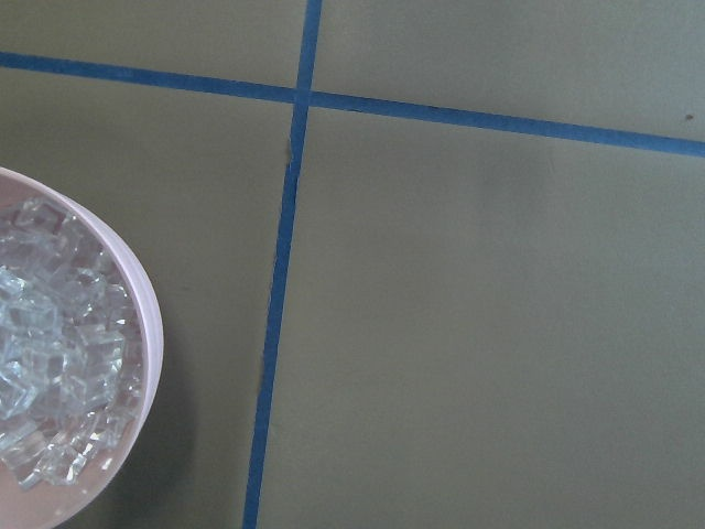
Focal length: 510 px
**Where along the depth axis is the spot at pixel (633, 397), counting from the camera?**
14.0 inches.

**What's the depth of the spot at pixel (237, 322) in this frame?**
13.9 inches.

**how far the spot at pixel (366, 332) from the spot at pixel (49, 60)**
11.2 inches.

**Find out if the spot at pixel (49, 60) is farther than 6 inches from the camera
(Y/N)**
Y.

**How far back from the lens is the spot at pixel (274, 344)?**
14.0 inches.

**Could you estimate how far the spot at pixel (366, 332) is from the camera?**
13.9 inches.

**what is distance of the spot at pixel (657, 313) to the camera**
13.9 inches.

